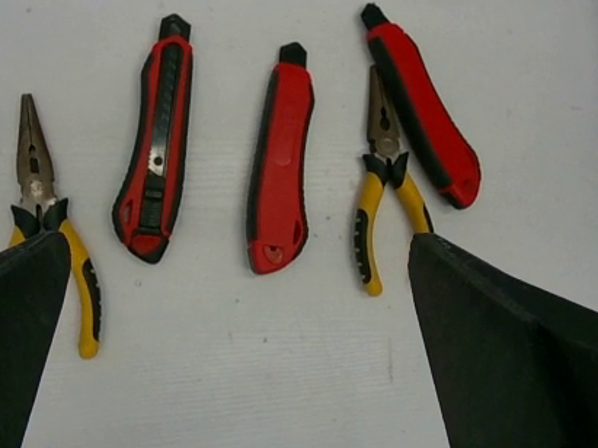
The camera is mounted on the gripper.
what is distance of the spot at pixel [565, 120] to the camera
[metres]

About 0.455 m.

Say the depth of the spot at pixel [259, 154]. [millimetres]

Depth: 366 mm.

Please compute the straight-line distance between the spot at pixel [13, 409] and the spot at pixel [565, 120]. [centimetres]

It's about 44.8 cm.

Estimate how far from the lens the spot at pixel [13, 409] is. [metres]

0.117 m, roughly.

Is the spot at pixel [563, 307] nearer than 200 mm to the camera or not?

Yes

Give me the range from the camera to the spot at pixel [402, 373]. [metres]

The depth is 0.404 m.

